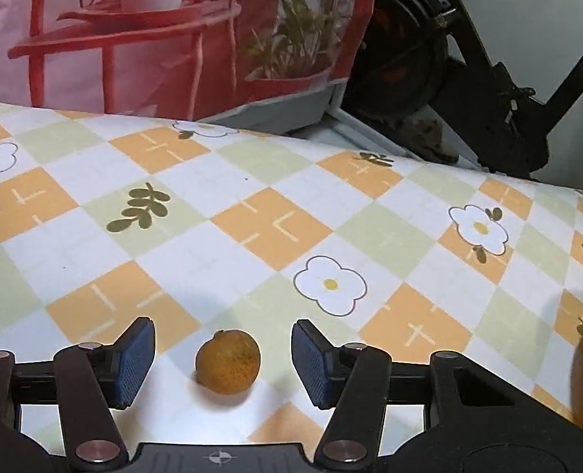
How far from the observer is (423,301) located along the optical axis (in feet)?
0.799

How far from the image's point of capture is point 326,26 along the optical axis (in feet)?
3.191

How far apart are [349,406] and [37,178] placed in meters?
0.250

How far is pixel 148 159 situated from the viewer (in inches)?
10.94

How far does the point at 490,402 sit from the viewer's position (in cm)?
8.1

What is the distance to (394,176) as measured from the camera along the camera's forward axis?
33.6cm

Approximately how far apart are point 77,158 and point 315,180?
0.171m

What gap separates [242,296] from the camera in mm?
215

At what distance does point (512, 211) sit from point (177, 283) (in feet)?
0.990

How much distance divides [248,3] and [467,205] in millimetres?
642

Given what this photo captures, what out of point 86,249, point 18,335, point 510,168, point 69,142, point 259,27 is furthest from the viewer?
point 510,168

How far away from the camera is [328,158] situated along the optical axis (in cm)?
33.1

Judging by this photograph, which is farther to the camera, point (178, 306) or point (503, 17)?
point (503, 17)

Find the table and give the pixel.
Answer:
[174,209]

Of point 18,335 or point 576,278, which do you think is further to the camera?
point 576,278

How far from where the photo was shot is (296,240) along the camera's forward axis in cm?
25.4

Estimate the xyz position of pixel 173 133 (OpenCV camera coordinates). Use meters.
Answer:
(-0.090, -0.081, 0.310)

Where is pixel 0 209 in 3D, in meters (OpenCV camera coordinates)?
(-0.175, -0.016, 0.211)
